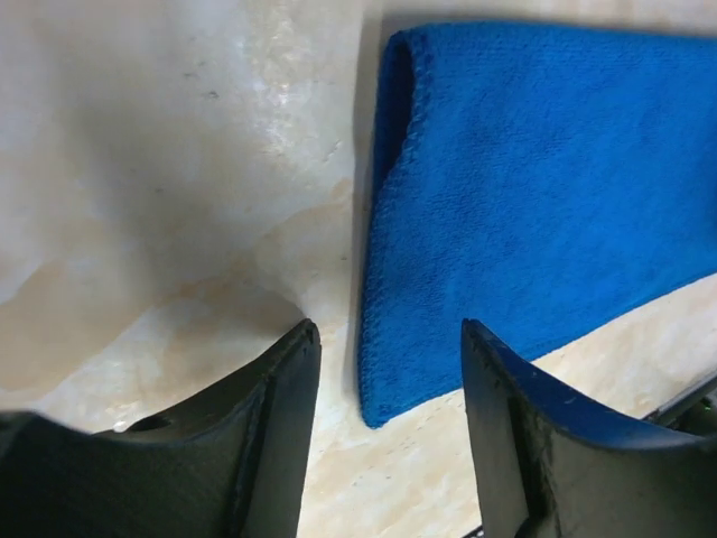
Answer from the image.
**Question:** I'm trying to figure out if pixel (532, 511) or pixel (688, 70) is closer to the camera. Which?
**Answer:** Pixel (532, 511), it seems.

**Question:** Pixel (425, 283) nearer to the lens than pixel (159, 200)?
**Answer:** no

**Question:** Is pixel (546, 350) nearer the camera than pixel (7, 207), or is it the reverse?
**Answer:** Pixel (7, 207) is nearer the lens.

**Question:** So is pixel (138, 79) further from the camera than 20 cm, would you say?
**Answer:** no

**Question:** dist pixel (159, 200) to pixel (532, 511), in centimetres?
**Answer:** Roughly 9.6 cm in a straight line.

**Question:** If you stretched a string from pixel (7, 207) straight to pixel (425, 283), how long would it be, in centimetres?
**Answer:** That's roughly 11.3 cm.

